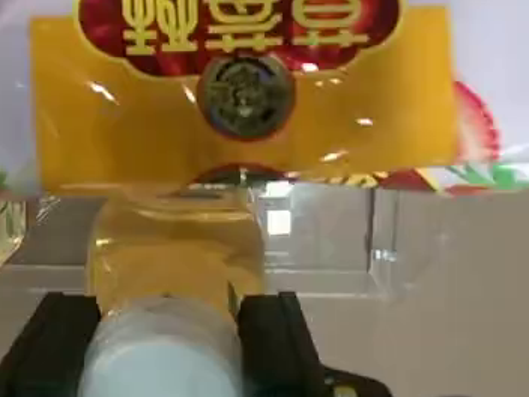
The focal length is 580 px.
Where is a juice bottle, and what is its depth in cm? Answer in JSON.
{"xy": [172, 334], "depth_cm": 11.2}
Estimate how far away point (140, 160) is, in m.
0.112
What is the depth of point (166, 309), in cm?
12.0
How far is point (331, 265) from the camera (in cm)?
30.2
